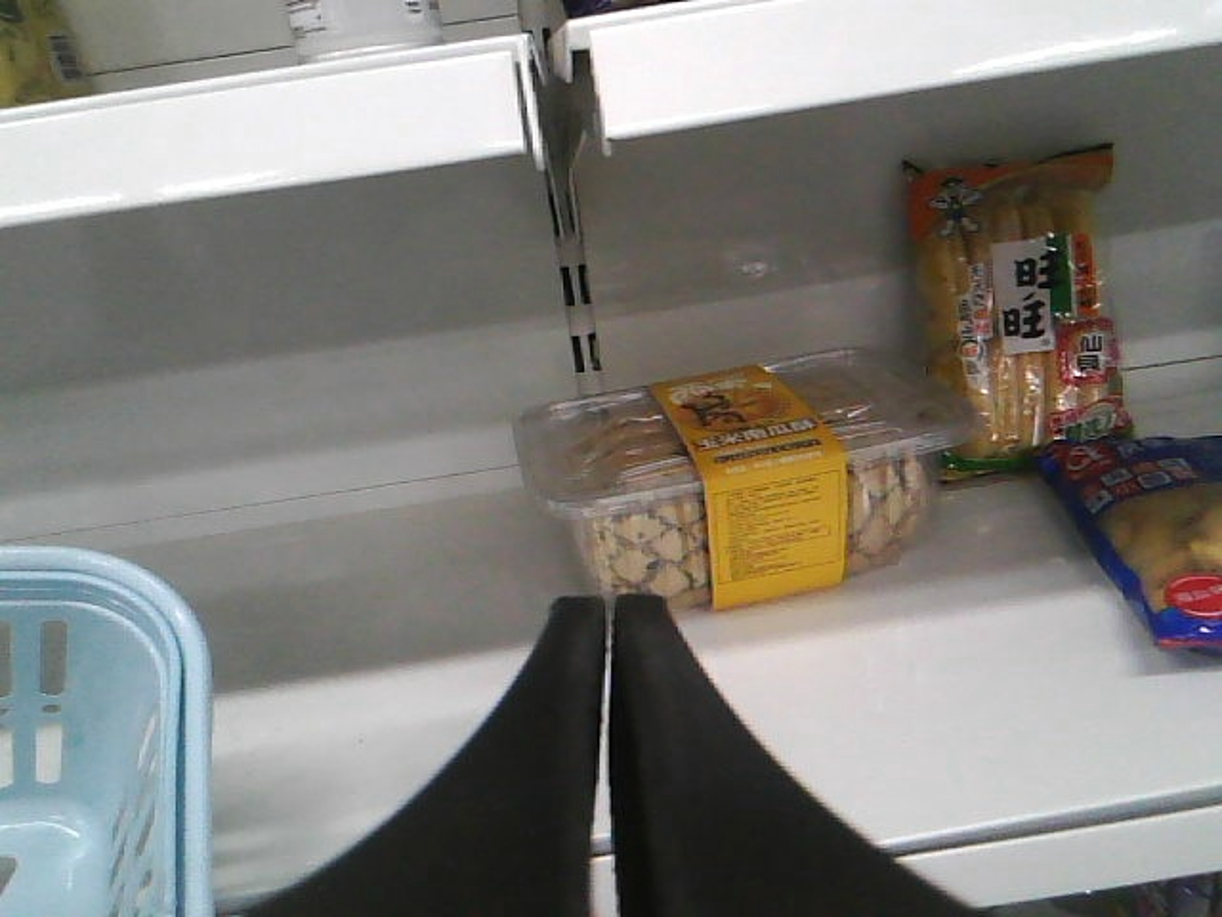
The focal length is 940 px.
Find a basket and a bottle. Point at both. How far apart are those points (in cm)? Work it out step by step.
Basket: pixel (104, 650), depth ≈ 32.6 cm
Bottle: pixel (329, 27), depth ≈ 31.0 cm
Offset in the image plane ≈ 22.2 cm
Depth offset = 32.6 − 31.0 = 1.6 cm
Straight-line distance = √(offset in the image plane² + depth offset²) = √(22.2² + 1.6²) = 22.3 cm
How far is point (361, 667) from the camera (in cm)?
51.8
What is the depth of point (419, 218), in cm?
62.6
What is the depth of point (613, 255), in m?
0.640
